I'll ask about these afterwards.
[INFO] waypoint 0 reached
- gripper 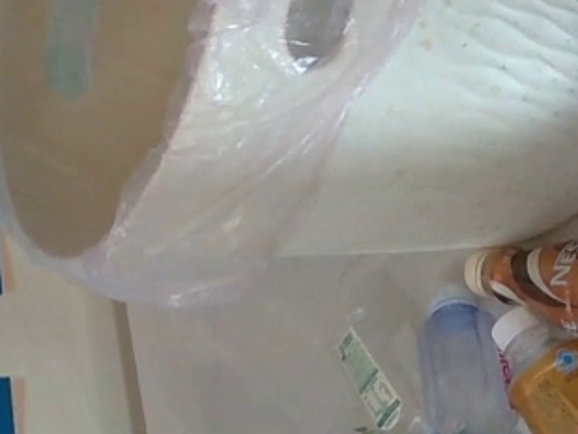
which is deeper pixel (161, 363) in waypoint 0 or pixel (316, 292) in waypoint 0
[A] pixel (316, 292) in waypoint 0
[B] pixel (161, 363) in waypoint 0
B
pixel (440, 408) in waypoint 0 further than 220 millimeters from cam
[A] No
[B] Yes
B
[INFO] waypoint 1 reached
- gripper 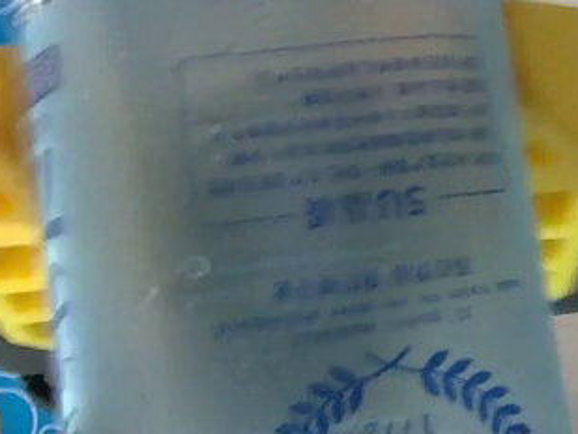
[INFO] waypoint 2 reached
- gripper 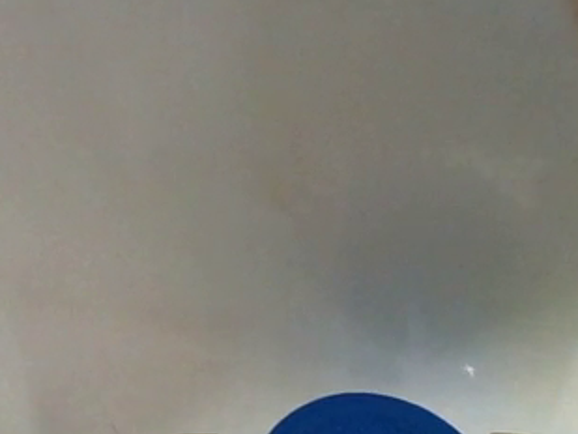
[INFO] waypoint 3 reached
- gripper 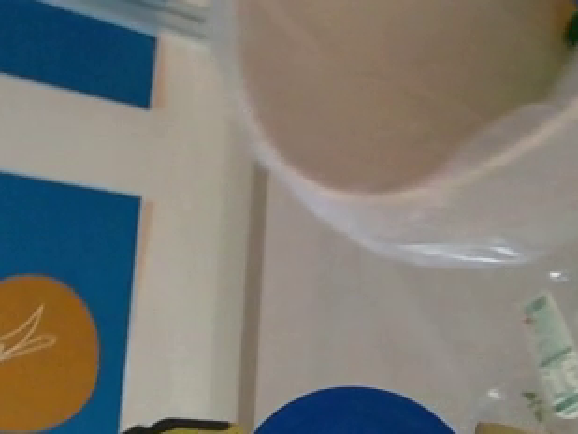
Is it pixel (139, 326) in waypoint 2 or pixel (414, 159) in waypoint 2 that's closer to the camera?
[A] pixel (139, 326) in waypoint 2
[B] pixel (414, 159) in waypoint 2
B
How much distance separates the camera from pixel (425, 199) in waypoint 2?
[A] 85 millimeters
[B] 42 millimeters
A
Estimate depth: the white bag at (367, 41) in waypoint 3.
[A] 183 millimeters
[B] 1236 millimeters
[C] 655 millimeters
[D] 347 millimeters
D
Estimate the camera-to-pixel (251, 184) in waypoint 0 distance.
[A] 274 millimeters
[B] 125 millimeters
A
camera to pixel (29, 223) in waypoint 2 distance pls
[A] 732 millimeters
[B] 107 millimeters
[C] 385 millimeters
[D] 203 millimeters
B
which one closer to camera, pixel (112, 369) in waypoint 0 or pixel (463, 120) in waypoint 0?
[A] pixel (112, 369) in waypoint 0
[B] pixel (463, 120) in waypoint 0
B
